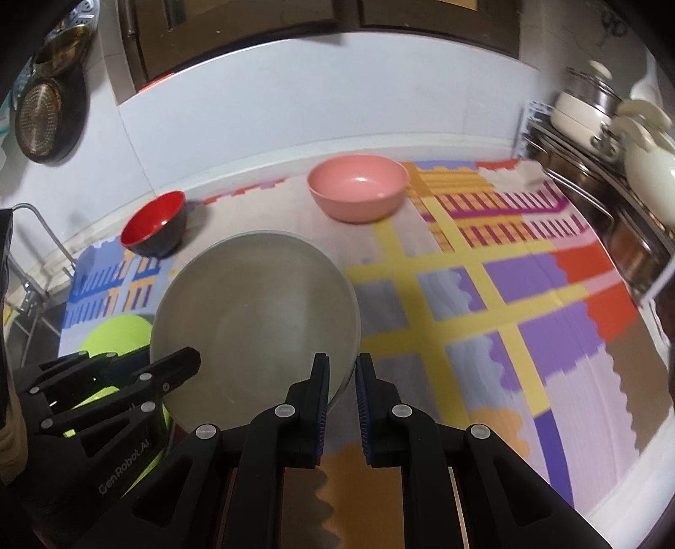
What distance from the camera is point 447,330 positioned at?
0.222 meters

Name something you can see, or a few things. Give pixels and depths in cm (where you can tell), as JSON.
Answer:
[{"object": "counter", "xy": [270, 127], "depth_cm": 33.0}, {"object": "round metal strainer", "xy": [40, 118]}]

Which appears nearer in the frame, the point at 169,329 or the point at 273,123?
the point at 169,329

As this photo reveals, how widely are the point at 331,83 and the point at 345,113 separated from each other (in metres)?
0.055

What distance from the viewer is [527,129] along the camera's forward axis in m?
0.334

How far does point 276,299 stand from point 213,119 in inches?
12.76

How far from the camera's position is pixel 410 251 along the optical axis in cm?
28.4

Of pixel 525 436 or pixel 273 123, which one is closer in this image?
pixel 525 436

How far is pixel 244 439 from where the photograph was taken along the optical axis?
6.6 centimetres

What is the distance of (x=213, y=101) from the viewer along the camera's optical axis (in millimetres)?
270

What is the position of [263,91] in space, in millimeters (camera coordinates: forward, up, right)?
(281, 286, -112)

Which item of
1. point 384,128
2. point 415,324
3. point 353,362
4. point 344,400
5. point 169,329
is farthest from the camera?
point 384,128

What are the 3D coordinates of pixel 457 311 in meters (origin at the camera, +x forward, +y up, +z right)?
(0.234, -0.019, 0.112)

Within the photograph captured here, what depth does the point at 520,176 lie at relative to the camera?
0.381 meters

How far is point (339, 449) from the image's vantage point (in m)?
0.170

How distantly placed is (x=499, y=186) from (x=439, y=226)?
194 millimetres

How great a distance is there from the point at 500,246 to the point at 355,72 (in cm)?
31.8

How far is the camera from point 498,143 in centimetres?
39.4
